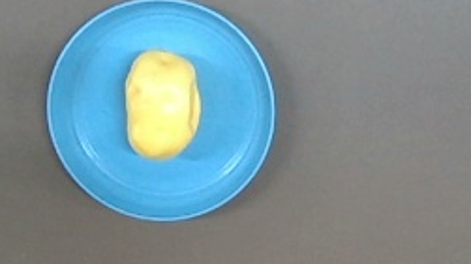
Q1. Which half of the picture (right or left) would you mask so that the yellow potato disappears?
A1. left

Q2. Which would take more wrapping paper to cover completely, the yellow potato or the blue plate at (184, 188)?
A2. the blue plate

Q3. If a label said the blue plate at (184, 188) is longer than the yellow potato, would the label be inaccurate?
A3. no

